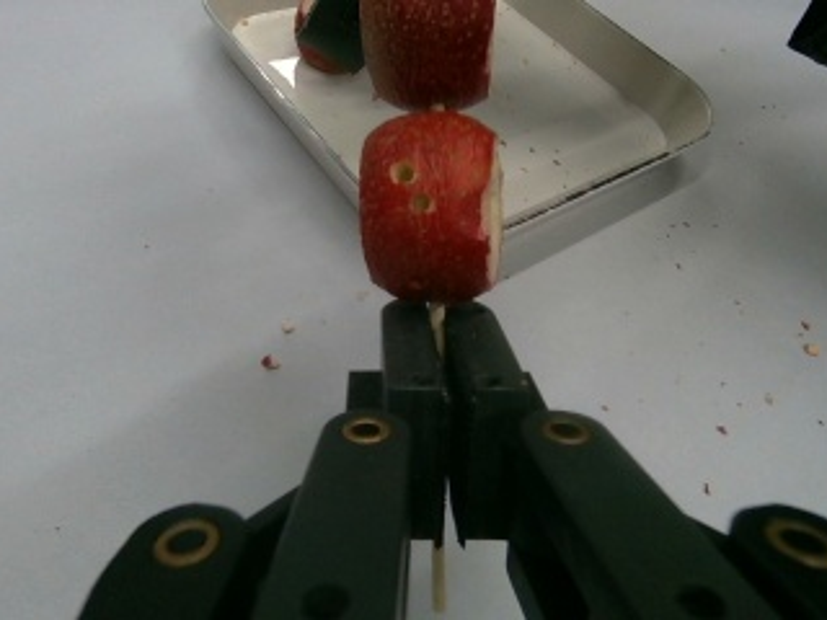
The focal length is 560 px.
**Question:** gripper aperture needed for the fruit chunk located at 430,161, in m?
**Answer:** 0.021 m

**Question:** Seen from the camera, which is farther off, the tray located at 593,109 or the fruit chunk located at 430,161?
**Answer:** The tray

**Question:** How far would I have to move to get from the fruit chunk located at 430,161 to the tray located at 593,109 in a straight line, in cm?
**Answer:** 16.9 cm

